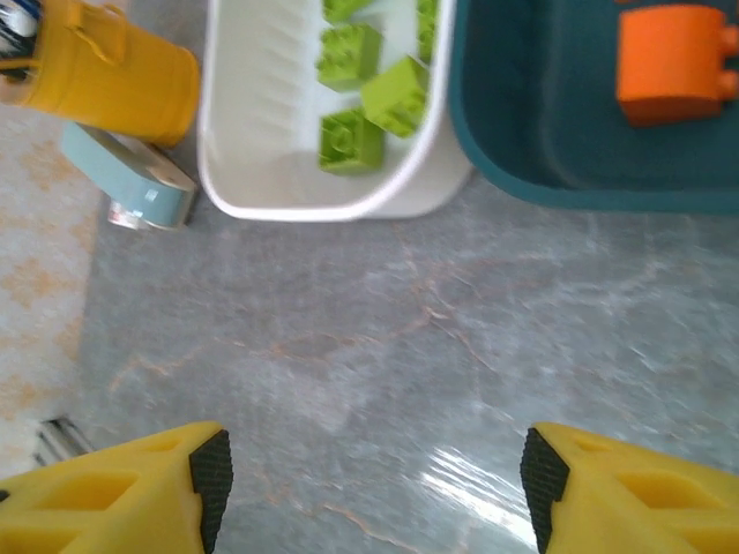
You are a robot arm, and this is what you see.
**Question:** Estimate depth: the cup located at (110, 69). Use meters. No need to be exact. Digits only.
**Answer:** 0.33

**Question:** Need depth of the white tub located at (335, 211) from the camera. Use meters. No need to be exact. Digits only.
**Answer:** 0.20

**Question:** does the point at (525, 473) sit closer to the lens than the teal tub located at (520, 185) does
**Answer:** yep

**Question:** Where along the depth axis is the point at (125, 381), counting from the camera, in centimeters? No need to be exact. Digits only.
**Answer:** 44

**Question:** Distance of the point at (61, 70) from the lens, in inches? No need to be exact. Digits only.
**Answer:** 12

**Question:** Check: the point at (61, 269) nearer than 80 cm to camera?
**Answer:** yep

